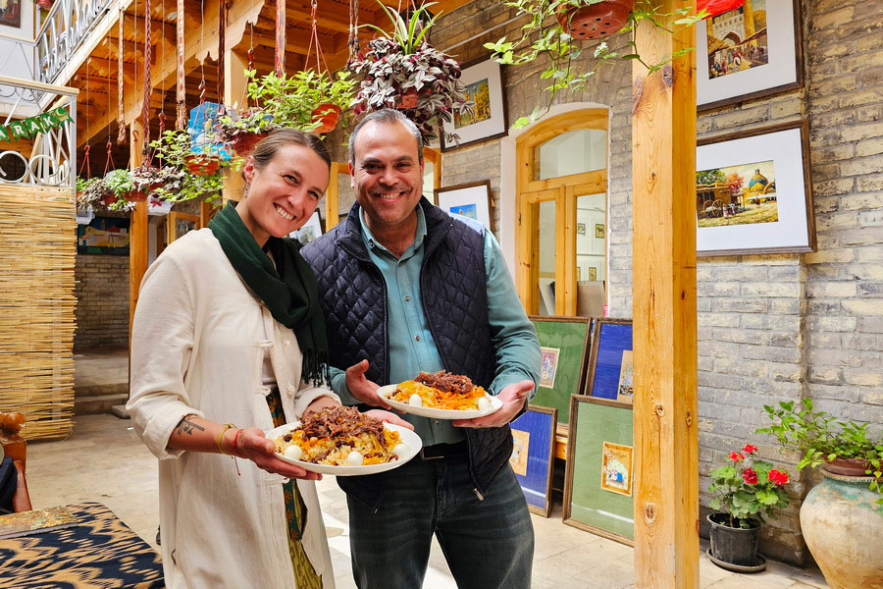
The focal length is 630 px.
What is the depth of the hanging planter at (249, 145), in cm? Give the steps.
Edges: (264, 133), (242, 157)
Physical span ≈ 18.7 cm
Span in the image = √((264 − 242)² + (157 − 133)²) = 33 px
Depth = focal length × physical span ÷ span in the image = 630 × 18.7 ÷ 33 = 357.0 cm
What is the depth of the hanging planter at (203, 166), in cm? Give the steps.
Edges: (185, 165), (220, 165)
Physical span ≈ 24.6 cm
Span in the image = 220 − 185 = 35 px
Depth = focal length × physical span ÷ span in the image = 630 × 24.6 ÷ 35 = 442.8 cm
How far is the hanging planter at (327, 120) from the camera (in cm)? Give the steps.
Edges: (327, 103), (327, 133)
Physical span ≈ 17.3 cm
Span in the image = 133 − 103 = 30 px
Depth = focal length × physical span ÷ span in the image = 630 × 17.3 ÷ 30 = 363.3 cm
